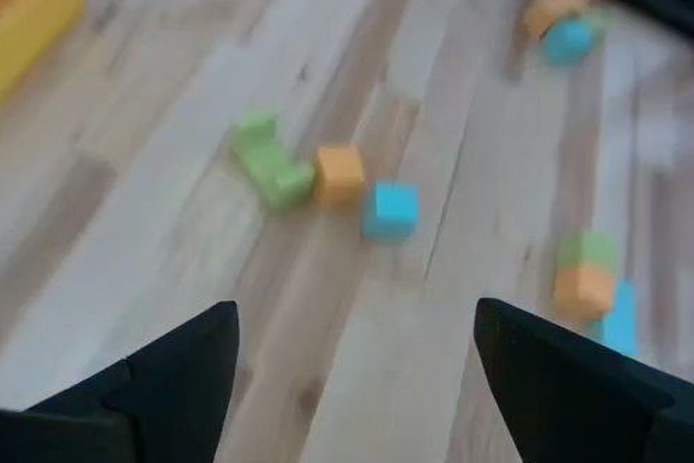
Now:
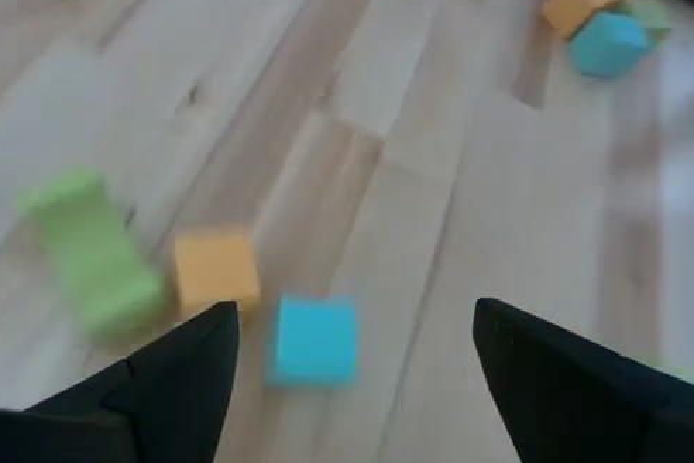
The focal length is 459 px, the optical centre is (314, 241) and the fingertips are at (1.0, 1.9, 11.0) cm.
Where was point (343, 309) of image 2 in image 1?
[409, 188]
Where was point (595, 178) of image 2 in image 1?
[556, 129]
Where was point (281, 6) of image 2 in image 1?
[350, 14]
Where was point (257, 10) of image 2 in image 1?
[335, 17]
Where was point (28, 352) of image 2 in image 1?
[235, 214]
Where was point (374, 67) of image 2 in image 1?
[411, 56]
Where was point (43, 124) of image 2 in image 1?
[222, 86]
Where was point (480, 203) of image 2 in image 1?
[481, 142]
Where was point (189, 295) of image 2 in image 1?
[330, 177]
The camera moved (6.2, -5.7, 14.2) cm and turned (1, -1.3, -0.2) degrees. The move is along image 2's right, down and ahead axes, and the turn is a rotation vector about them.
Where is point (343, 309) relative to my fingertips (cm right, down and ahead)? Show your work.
Match in image 1: (409, 188)
Lens distortion: small
Corrected for the turn = (409, 188) rotated by (-1, 1.3, 0.2) degrees = (420, 196)
Disparity in y = 196 - 309 = -113 px
Pixels from centre = 196 - 241 = -45 px
Depth = (focal length * move down - pixels from centre * move ahead) / disparity = (459 * (-5.7) - (-45) * 14.2) / (-113) = (-2616.3 - (-639)) / (-113) = -1977.3 / (-113) = 17.5 cm
Right of the camera = (x - centre x) * depth / focal length = (343 - 314) * 17.5 / 459 = 1.1 cm
Down from the camera = (y - centre y) * depth / focal length = (309 - 241) * 17.5 / 459 = 2.6 cm
Offset = (right, down, depth) - fingertips = (1.1, 2.6, 17.5) - (1.0, 1.9, 11.0) = (0.1, 0.7, 6.5) cm
Would closing now pinch that exact spot? no
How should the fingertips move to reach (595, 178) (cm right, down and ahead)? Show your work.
Match in image 1: (556, 129)
Lens distortion: small
Corrected for the turn = (556, 129) rotated by (-1, 1.3, 0.2) degrees = (569, 137)
Disparity in y = 137 - 178 = -41 px
Pixels from centre = 137 - 241 = -104 px
Depth = (focal length * move down - pixels from centre * move ahead) / disparity = (459 * (-5.7) - (-104) * 14.2) / (-41) = (-2616.3 - (-1476.8)) / (-41) = -1139.5 / (-41) = 27.8 cm
Right of the camera ~ 17.2 cm
Down from the camera ~ -3.9 cm
Offset = (right, down, depth) - fingertips = (17.2, -3.9, 27.8) - (1.0, 1.9, 11.0) = (16.2, -5.8, 16.8) cm
Would closing now pinch that exact spot? no
